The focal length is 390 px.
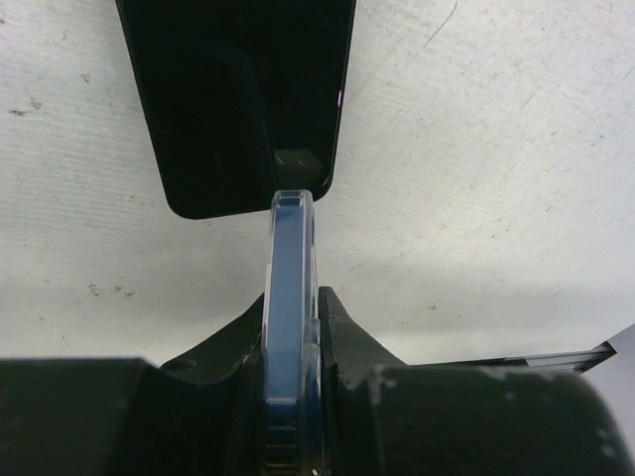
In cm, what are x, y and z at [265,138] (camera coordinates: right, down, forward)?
(-1.9, -4.0, 15.0)

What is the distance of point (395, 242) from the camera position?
240 mm

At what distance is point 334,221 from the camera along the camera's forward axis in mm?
210

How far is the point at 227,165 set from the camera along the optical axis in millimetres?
154

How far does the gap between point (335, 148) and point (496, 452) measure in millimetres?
145

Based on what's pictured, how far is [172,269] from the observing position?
8.02 inches

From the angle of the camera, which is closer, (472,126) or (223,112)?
(223,112)

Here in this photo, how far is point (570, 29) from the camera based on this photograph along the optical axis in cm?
16.0

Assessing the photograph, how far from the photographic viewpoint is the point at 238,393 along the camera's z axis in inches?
2.40

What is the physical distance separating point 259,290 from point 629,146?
9.41 inches

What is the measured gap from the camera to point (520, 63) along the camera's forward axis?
167 millimetres

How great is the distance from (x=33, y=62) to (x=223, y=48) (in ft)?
0.190

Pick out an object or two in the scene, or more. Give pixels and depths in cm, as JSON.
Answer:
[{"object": "phone case", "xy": [289, 269], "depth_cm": 10.0}]

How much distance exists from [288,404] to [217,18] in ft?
0.359

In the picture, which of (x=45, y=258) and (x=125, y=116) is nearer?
(x=125, y=116)

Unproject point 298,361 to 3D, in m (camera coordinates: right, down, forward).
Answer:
(-0.004, 0.027, 0.088)

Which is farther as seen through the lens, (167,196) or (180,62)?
(167,196)

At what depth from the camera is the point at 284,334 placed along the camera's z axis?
0.091 metres
